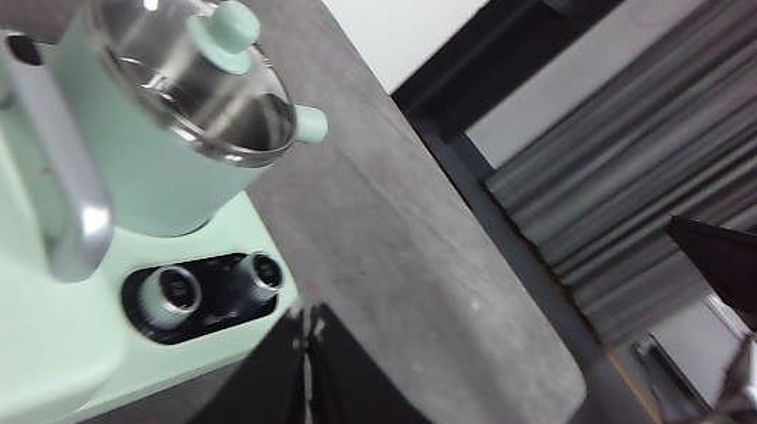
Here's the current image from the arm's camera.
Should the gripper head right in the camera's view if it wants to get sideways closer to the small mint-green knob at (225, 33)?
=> no
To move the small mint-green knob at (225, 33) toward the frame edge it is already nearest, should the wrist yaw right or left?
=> right
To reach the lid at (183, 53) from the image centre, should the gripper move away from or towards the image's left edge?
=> towards
